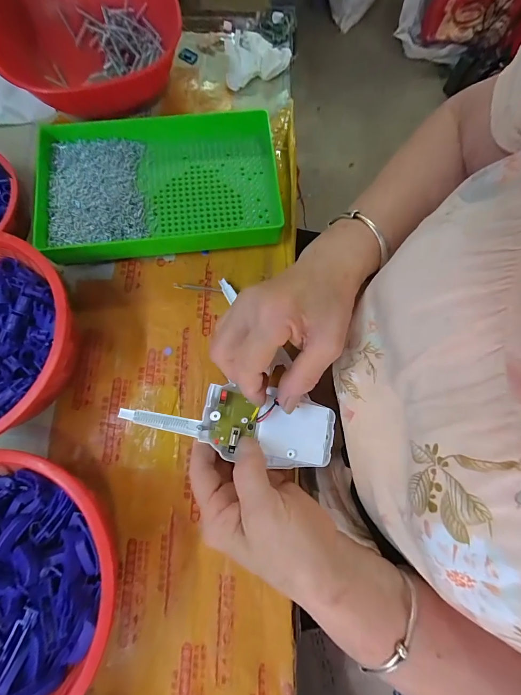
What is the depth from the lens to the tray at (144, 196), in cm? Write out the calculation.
Opposite edges: (33, 199), (277, 177)
Real span parallel to the image plane ~ 26.2 cm
Span in pixels = sqrt((277 - 33)**2 + (199 - 177)**2) = 245 px
Focal length ~ 320 px
Depth = focal length * real span / span in pixels = 320 * 26.2 / 245 = 34.2 cm
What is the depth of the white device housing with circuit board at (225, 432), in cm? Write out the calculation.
Opposite edges: (119, 409), (333, 441)
Real span parallel to the image plane ~ 16.8 cm
Span in pixels = sqrt((333 - 119)**2 + (441 - 409)**2) = 216 px
Depth = focal length * real span / span in pixels = 320 * 16.8 / 216 = 24.9 cm
